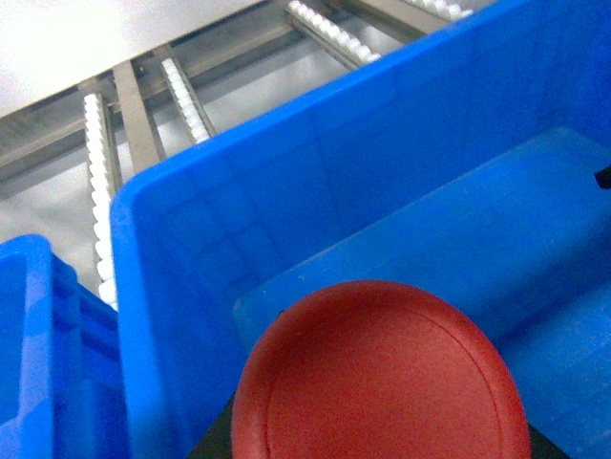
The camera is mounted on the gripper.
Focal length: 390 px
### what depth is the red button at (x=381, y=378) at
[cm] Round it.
approx. 6 cm

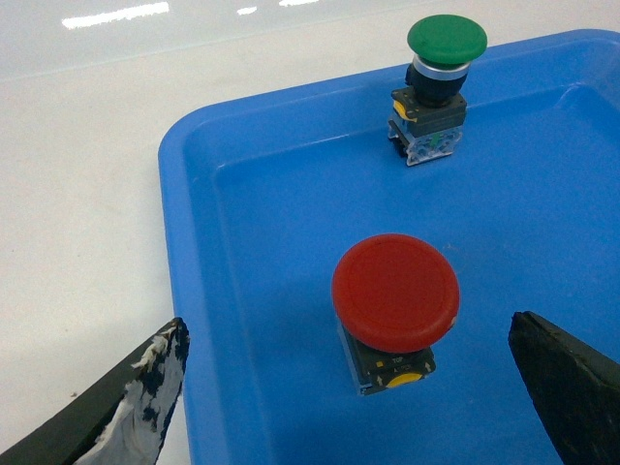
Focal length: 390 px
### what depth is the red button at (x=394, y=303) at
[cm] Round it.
approx. 11 cm

